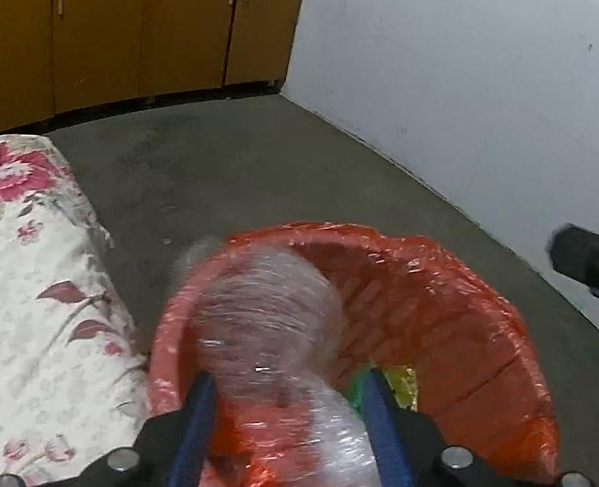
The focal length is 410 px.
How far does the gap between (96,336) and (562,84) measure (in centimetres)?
139.1

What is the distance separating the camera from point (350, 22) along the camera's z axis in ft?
5.357

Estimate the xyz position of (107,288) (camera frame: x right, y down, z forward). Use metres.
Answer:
(-0.139, 0.031, 0.276)

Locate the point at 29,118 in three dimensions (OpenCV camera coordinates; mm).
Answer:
(-1060, -522, 1331)

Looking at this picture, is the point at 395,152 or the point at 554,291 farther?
the point at 395,152

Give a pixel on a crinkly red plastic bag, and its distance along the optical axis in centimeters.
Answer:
[488, 326], 31.3 centimeters

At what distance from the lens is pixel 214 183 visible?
1.328m

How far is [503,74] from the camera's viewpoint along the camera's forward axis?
1.203m

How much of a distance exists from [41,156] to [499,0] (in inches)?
55.98

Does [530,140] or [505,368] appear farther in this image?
[530,140]

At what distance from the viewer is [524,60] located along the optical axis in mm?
1127

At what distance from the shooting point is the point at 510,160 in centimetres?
128.0

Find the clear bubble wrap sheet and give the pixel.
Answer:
(273, 320)

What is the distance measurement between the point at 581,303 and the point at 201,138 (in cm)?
153.8

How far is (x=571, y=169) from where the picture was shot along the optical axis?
110.8 cm

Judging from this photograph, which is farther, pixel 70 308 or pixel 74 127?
pixel 74 127

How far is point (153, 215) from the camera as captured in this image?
113.9 cm

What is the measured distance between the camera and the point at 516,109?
1.206 m

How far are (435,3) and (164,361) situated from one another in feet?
5.170
